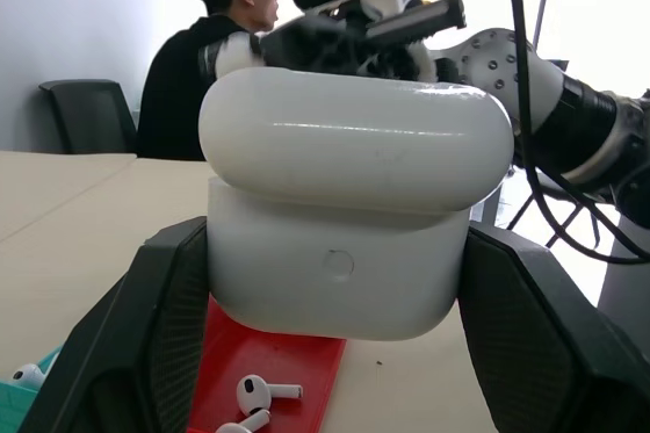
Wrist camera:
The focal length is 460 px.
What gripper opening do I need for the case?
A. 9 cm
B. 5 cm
B. 5 cm

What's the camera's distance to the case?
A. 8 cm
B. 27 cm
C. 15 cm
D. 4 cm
A. 8 cm

